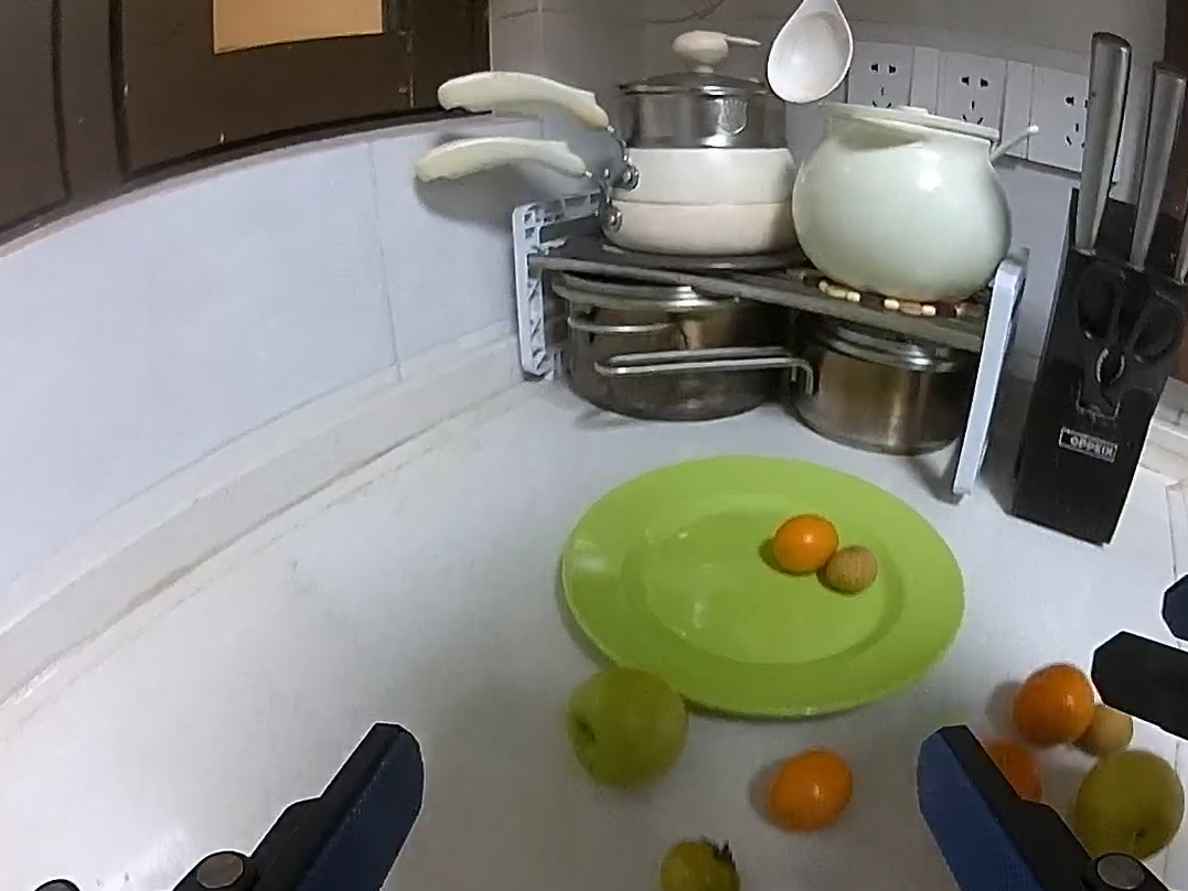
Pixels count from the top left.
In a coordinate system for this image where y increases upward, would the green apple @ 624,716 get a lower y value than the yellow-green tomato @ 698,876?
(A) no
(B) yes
(A)
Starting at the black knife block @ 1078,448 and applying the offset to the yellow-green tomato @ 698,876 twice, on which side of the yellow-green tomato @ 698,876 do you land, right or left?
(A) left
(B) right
(A)
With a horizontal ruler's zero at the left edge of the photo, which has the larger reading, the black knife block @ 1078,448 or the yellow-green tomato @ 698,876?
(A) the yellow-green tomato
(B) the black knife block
(B)
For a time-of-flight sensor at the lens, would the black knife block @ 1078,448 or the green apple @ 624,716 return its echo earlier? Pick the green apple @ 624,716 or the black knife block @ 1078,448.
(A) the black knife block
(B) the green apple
(B)
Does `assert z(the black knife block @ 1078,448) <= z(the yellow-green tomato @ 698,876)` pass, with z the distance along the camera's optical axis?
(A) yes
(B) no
(B)
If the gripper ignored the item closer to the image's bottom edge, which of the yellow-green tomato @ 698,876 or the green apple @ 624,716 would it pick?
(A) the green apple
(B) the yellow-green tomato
(A)
